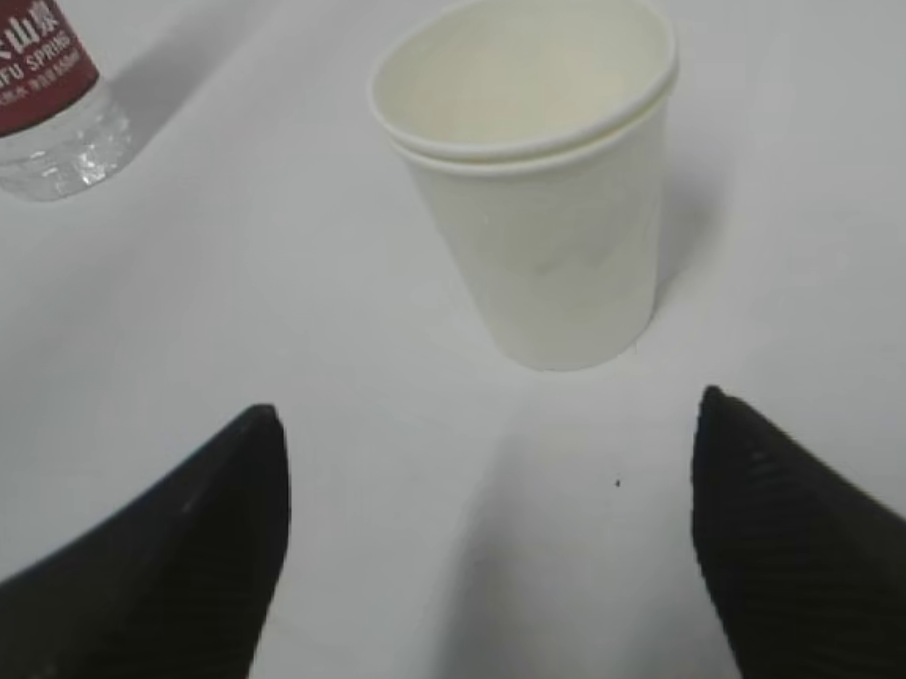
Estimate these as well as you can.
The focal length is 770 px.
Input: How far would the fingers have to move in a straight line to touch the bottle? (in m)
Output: 0.300
